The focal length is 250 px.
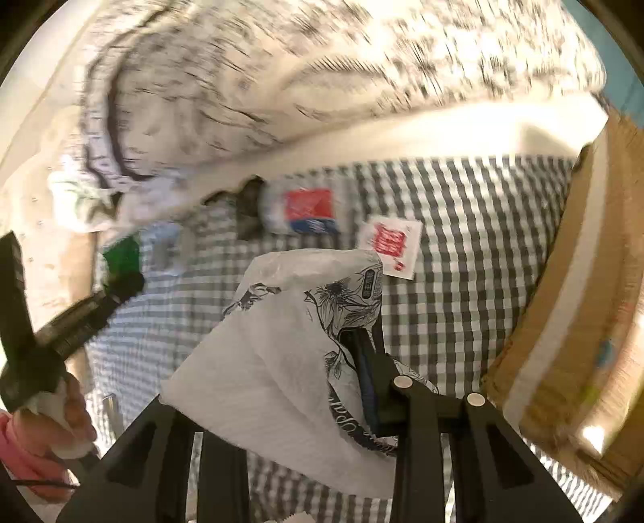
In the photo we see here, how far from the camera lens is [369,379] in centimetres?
7.7

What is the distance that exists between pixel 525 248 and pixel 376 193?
0.194 m

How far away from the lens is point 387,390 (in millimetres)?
72

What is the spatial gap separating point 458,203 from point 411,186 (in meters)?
0.063

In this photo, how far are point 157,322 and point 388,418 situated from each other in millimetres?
412

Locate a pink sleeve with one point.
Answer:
[24, 454]

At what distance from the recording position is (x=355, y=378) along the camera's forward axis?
0.276 ft

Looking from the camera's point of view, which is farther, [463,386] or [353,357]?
[463,386]

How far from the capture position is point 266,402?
6.2 cm

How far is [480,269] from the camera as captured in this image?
21.9 cm

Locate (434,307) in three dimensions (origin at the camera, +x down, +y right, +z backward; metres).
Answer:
(0.044, 0.117, -0.233)

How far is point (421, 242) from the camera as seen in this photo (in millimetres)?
256

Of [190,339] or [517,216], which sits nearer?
[517,216]

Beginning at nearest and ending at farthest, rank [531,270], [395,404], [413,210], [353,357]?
[395,404] < [353,357] < [531,270] < [413,210]

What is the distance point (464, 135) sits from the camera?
0.260 m

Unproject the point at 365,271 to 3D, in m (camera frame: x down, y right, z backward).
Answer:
(0.003, 0.020, -0.110)

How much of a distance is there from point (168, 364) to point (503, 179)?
0.541m

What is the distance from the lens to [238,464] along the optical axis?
1.72 inches
